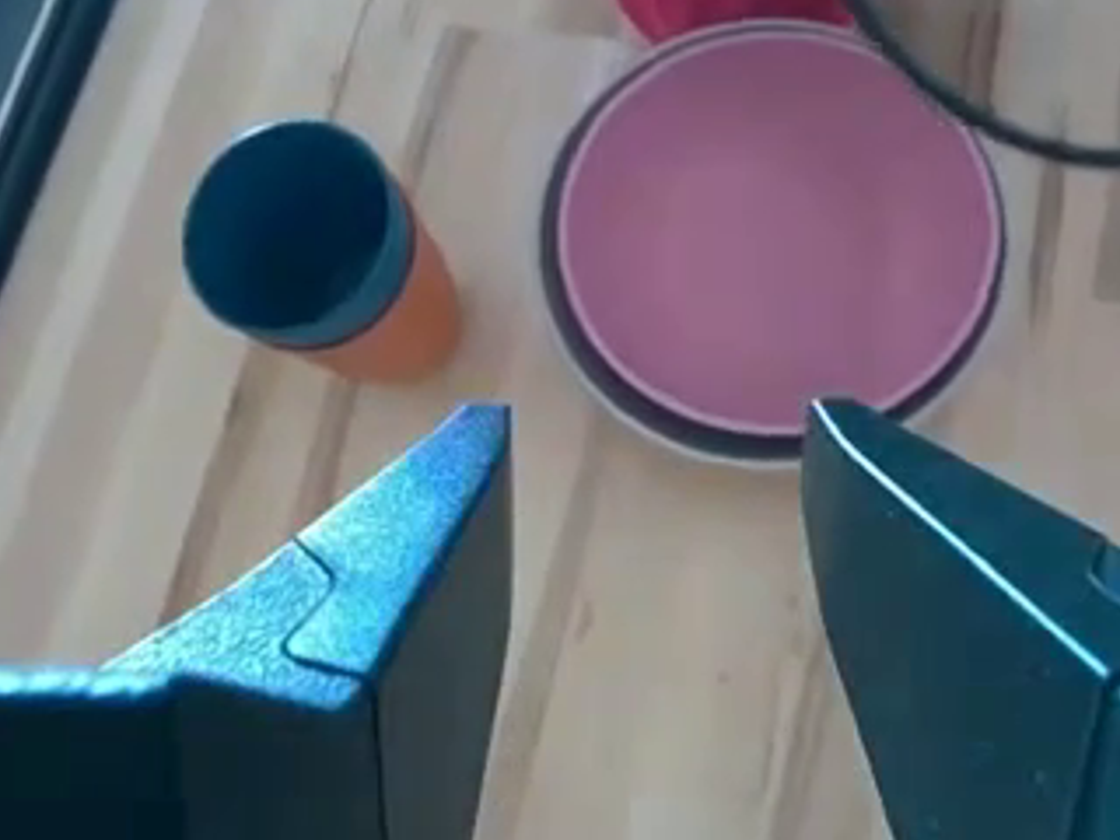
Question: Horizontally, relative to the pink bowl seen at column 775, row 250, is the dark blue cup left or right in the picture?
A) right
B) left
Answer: B

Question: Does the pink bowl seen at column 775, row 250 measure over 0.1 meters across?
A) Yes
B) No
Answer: A

